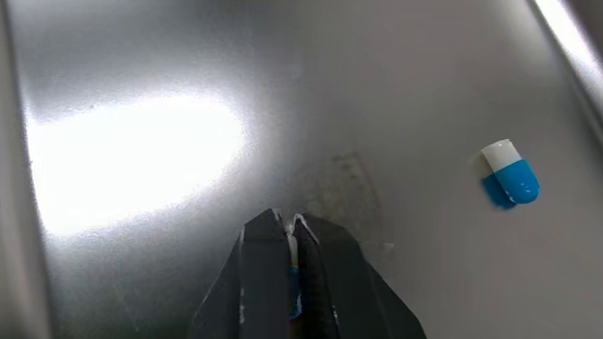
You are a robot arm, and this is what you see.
Operator: Quick question, how long is the blue-white capsule near column 517, row 179? Tell me briefly.
Robot: 1.7 centimeters.
